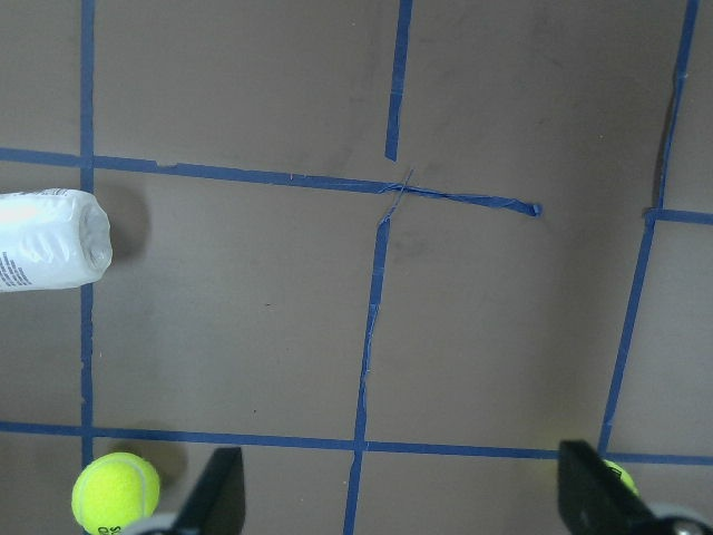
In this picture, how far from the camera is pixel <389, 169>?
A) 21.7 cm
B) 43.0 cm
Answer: B
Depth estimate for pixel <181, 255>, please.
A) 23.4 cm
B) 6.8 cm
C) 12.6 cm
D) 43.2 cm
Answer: D
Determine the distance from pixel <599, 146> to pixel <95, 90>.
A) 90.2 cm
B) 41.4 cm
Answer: B
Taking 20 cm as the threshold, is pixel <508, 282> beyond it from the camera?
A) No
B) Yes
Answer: B
